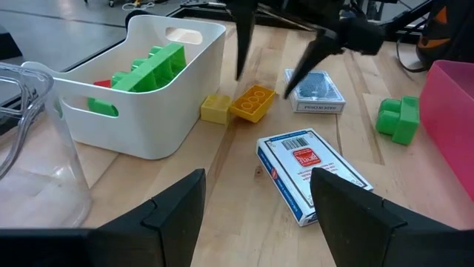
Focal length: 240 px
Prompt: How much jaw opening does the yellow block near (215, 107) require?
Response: Approx. 1.3 inches.

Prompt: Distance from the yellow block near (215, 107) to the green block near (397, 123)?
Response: Approx. 8.1 inches.

